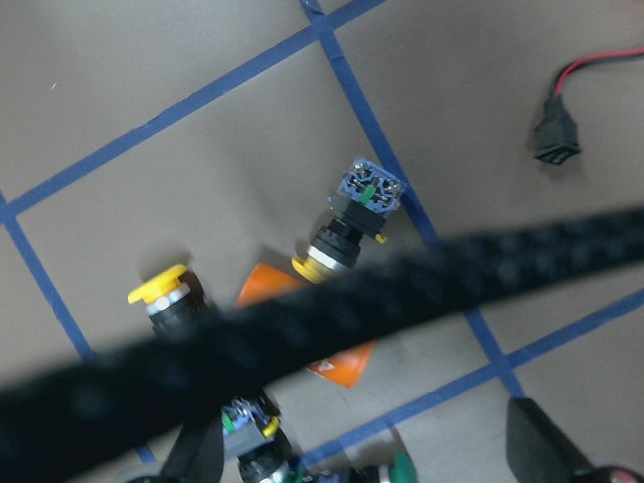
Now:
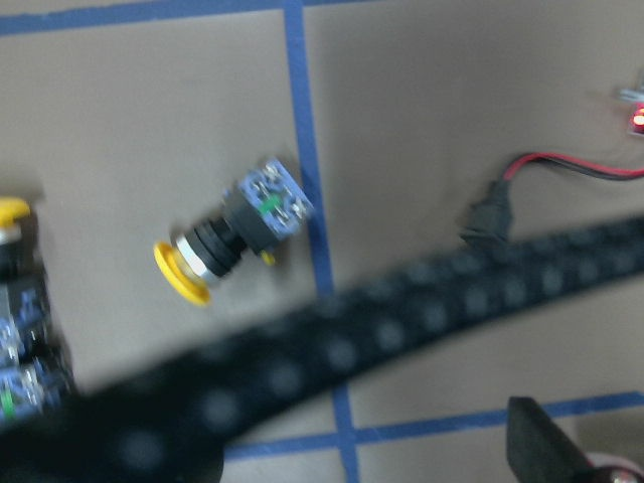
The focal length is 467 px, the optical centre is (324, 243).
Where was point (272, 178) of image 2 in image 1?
[362, 173]
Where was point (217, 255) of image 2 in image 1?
[342, 248]
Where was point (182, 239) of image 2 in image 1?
[311, 248]
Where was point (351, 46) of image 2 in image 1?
[382, 43]
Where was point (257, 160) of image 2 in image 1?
[344, 164]
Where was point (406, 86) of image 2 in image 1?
[439, 55]
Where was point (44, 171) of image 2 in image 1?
[188, 237]
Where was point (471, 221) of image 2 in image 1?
[540, 142]
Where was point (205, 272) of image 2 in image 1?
[338, 265]
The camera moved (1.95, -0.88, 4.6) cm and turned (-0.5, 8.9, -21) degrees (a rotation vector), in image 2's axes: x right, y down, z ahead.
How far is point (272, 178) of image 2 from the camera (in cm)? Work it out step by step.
Same point in image 1: (362, 173)
Lens distortion: small
With the camera's turn undone = (362, 173) rotated by (0.5, -8.9, 21) degrees = (314, 174)
Disparity in x = 314 - 272 = 42 px
Pixels from centre = 314 - 324 = -10 px
Depth = (focal length * move right - pixels from centre * move ahead) / disparity = (467 * 1.95 - (-10) * 4.6) / 42 = (910.65 - (-46)) / 42 = 956.65 / 42 = 22.8 cm
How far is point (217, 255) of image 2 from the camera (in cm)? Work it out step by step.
Same point in image 1: (342, 248)
Lens distortion: small
With the camera's turn undone = (342, 248) rotated by (0.5, -8.9, 21) degrees = (269, 237)
Disparity in x = 269 - 217 = 52 px
Pixels from centre = 269 - 324 = -55 px
Depth = (focal length * move right - pixels from centre * move ahead) / disparity = (467 * 1.95 - (-55) * 4.6) / 52 = (910.65 - (-253)) / 52 = 1163.65 / 52 = 22.4 cm
